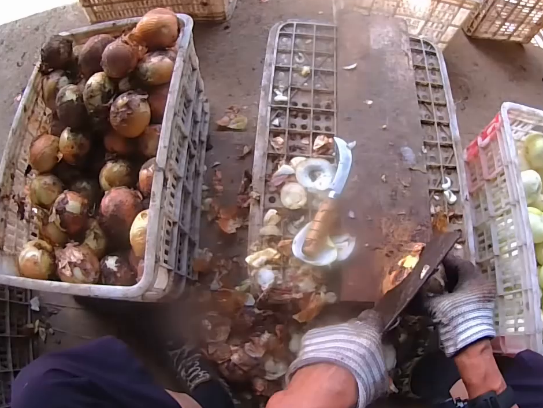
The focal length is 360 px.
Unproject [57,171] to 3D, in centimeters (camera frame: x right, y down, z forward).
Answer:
(-43.0, -6.3, 61.3)

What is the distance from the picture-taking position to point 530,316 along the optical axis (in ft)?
1.505

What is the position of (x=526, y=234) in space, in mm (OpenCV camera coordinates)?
(429, 52, 490)

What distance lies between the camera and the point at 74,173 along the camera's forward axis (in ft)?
2.129

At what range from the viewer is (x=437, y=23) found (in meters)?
0.789

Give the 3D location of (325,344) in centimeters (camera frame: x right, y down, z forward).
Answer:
(4.7, 13.1, 31.3)

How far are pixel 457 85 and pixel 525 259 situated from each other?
0.640 meters

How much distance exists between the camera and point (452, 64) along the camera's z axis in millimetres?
943

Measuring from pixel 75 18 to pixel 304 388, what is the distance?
1.337 meters

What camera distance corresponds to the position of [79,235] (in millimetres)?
615

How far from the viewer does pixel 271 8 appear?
3.286 feet

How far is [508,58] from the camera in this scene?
3.194 ft

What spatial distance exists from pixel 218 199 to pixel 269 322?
290 millimetres

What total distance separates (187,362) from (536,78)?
1.385 meters

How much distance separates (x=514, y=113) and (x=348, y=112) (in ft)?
1.231

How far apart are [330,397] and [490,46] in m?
1.229

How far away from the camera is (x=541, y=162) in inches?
23.97

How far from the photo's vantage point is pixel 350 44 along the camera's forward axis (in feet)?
1.887
